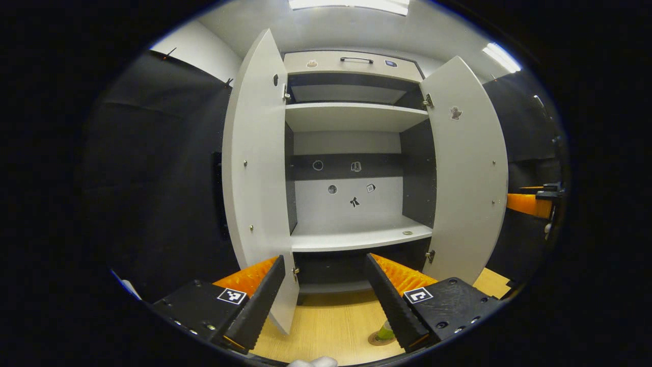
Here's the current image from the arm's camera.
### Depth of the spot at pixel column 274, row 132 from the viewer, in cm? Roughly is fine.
30 centimetres.

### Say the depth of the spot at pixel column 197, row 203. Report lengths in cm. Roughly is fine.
63 centimetres.

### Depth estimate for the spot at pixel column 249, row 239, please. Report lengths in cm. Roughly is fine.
18 centimetres.

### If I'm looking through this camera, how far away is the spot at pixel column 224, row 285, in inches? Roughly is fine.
3 inches.

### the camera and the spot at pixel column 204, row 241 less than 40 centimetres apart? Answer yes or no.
No.

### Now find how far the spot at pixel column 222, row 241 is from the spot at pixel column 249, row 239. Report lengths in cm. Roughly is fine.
88 centimetres.

